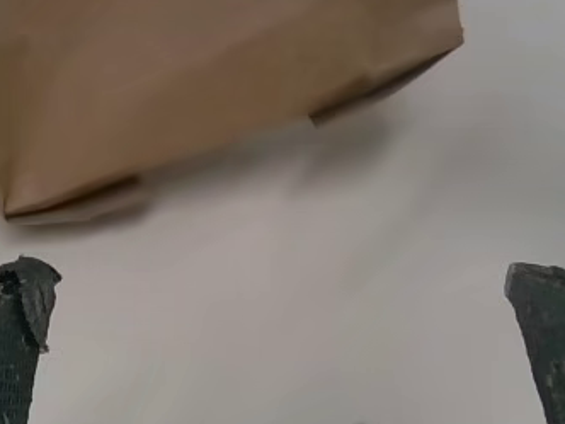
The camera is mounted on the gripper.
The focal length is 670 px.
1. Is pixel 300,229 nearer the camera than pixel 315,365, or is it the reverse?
pixel 315,365
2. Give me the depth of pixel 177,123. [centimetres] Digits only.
26.4
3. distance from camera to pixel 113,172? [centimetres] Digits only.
26.2
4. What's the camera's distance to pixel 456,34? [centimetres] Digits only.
29.2
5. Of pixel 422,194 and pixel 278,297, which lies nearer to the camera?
pixel 278,297
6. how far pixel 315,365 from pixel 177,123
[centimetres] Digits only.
10.7
